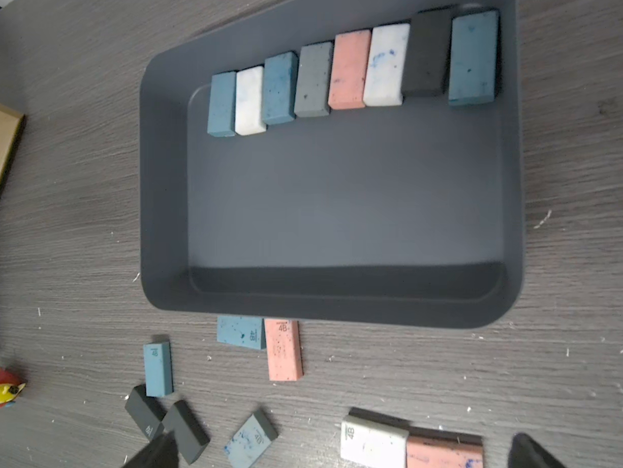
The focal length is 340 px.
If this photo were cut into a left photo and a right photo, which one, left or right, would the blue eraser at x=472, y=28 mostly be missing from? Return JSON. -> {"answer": "left"}
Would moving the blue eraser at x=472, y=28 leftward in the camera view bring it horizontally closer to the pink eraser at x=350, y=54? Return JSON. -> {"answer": "yes"}
